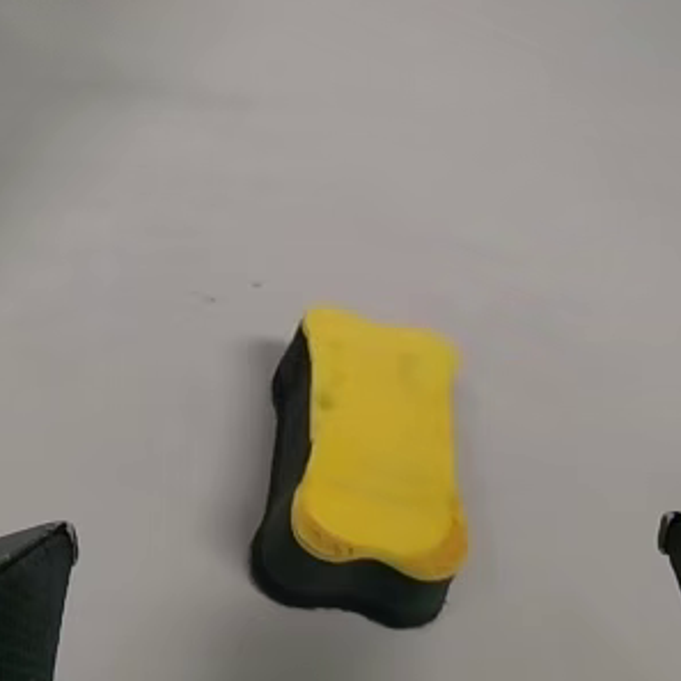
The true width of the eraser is 3.1 centimetres.
